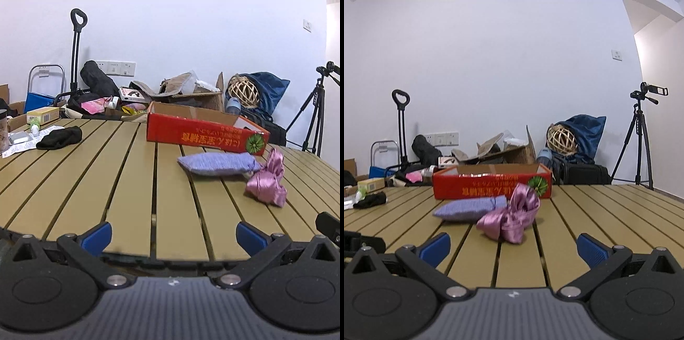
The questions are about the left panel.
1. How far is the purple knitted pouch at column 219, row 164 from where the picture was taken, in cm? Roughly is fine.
approx. 32cm
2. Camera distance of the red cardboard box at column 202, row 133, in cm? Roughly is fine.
approx. 48cm
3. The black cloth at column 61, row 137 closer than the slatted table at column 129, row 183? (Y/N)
N
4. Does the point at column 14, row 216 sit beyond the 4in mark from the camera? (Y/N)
Y
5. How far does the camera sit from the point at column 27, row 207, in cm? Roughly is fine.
approx. 20cm
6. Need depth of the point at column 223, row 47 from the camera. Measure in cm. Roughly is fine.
approx. 104cm
